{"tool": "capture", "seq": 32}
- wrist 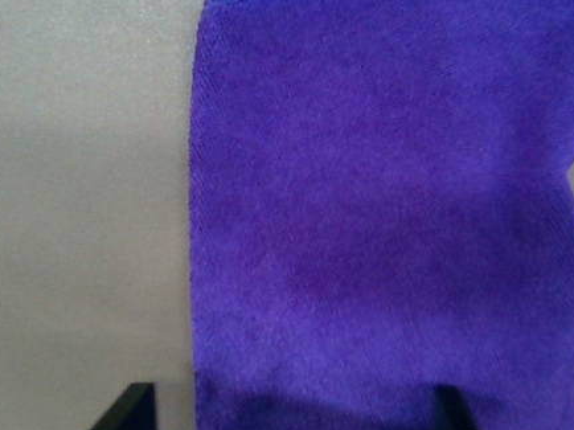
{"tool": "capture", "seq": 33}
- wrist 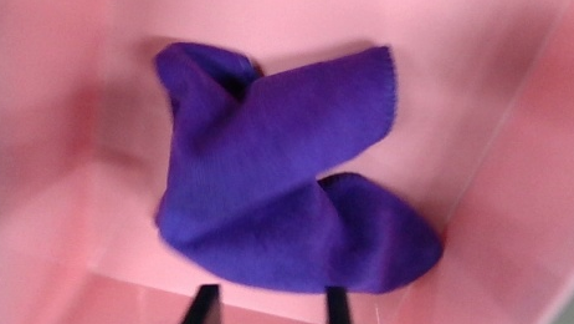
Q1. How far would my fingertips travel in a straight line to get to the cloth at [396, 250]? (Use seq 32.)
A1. 5.9 centimetres

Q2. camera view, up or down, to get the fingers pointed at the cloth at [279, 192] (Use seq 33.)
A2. Up

